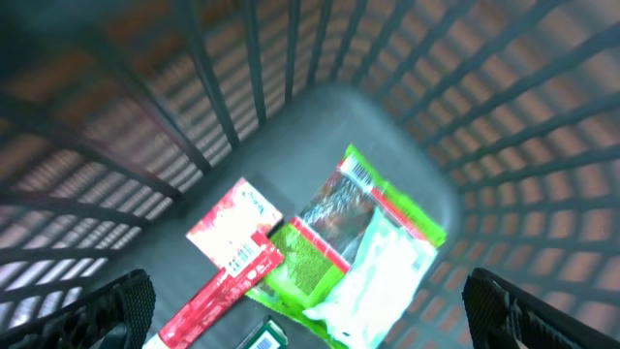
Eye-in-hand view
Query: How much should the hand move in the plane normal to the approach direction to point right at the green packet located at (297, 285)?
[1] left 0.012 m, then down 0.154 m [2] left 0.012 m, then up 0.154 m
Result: 1
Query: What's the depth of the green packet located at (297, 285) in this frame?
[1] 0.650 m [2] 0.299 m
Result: 2
